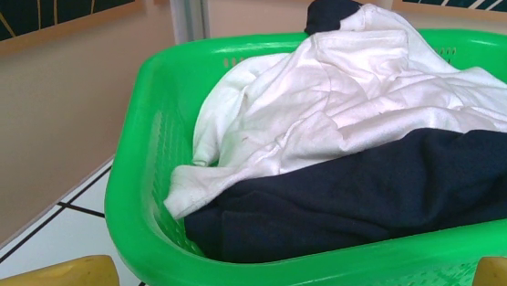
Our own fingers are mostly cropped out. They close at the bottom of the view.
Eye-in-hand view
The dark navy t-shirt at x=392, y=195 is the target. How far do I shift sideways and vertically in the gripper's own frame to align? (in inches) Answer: 1.8 inches to the right and 1.0 inches down
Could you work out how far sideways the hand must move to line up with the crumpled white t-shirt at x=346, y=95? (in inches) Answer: 1.7 inches to the right
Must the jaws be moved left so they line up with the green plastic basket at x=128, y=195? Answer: yes
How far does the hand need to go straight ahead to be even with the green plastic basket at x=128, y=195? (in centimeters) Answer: 5.7 centimeters
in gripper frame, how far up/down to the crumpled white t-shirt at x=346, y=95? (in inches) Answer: 0.8 inches down
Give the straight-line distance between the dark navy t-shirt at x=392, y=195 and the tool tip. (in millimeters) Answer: 91 millimeters
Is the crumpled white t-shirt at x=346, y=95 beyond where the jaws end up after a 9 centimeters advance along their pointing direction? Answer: yes
